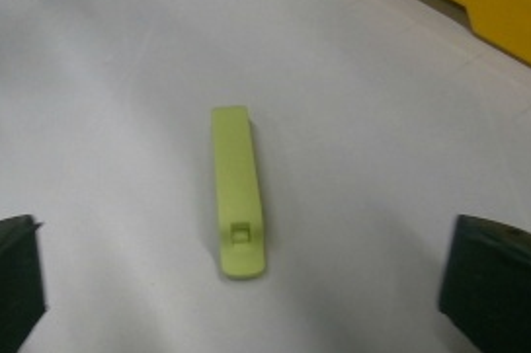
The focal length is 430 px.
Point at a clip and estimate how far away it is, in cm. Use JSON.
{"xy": [239, 190], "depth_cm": 13.2}
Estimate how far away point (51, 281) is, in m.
0.13
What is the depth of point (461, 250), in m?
0.09
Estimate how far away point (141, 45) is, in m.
0.19
